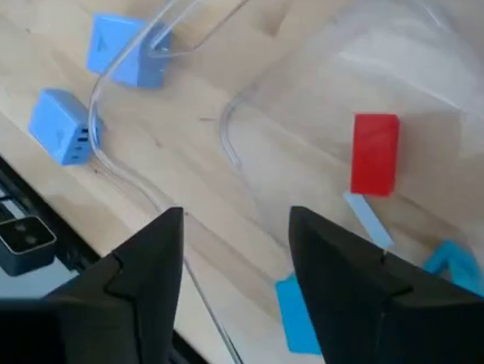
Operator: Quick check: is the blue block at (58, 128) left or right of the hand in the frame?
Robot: Left.
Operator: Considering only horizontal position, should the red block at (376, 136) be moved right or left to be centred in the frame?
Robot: Left.
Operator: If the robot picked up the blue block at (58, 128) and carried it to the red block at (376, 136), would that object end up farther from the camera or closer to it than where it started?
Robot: Closer.
